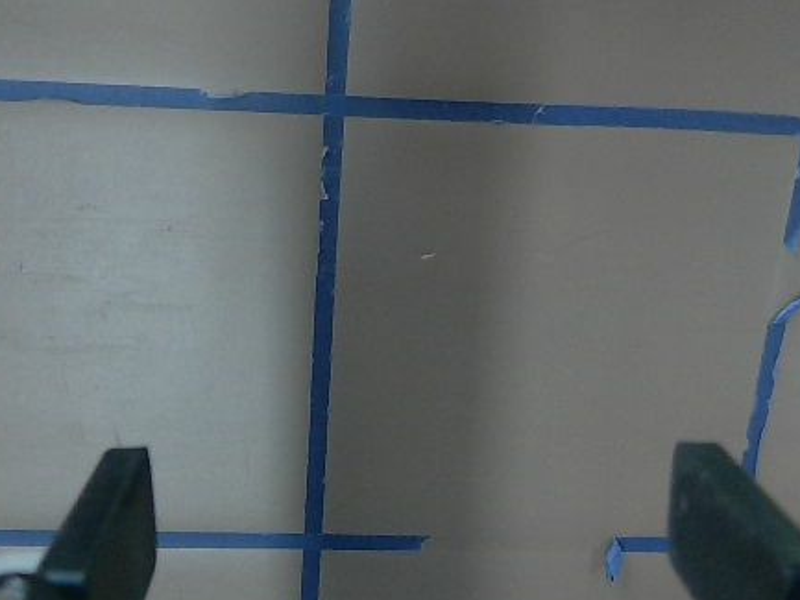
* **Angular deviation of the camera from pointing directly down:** 18°
